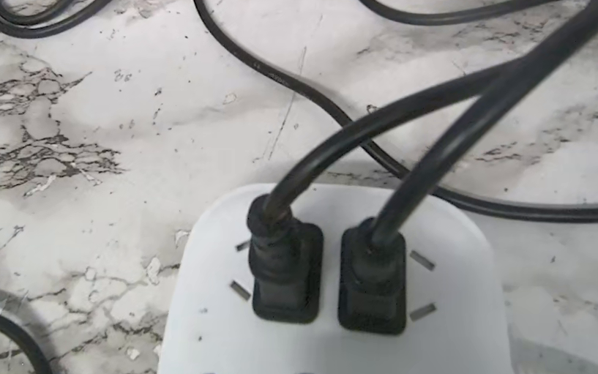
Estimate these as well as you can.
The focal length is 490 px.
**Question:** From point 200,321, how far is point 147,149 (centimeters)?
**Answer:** 9.0

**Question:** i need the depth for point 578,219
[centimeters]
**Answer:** 17.7

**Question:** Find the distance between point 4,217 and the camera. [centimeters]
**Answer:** 21.3

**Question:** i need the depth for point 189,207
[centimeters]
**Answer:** 20.3

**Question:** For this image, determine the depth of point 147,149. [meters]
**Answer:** 0.215

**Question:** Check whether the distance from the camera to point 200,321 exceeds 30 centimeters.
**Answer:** No

